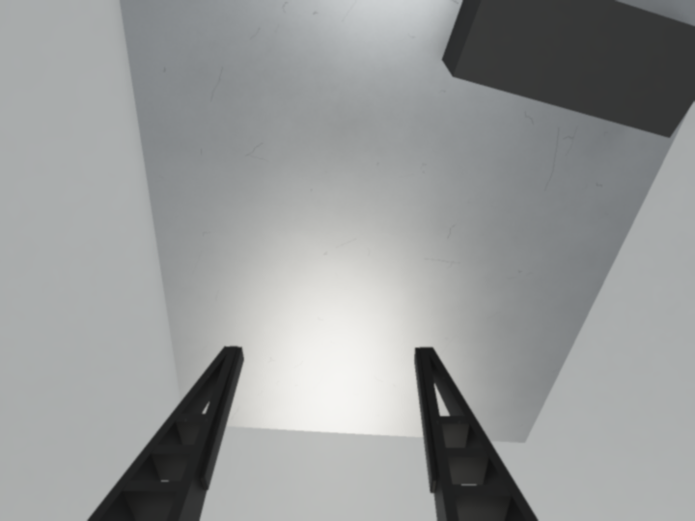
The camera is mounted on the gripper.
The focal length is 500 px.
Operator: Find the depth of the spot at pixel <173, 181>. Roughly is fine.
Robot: 22 cm
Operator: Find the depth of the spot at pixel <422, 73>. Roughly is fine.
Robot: 19 cm
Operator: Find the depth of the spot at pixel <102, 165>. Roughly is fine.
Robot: 22 cm
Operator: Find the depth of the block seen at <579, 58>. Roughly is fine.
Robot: 17 cm
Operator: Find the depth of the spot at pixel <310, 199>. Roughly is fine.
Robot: 23 cm
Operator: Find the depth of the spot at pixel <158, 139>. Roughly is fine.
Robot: 21 cm
